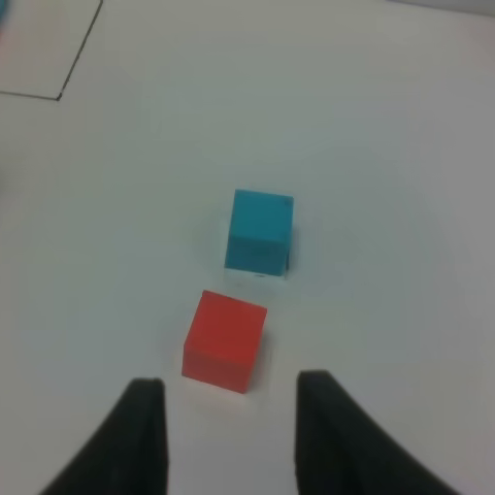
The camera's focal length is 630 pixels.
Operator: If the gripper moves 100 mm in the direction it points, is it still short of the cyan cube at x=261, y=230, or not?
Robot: yes
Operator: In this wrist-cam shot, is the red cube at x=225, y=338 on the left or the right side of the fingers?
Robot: right
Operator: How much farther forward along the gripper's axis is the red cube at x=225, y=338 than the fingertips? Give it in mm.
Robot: roughly 215 mm
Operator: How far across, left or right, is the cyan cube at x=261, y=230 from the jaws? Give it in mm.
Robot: right: 44 mm
